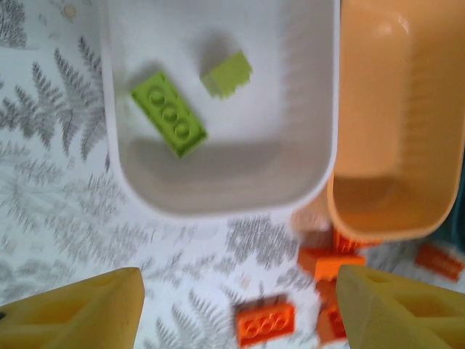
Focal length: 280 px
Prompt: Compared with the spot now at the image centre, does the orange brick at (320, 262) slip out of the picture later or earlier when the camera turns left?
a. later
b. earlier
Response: b

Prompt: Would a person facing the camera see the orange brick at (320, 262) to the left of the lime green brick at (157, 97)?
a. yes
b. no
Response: a

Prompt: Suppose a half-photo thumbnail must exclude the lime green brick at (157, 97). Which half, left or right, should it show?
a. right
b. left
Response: a

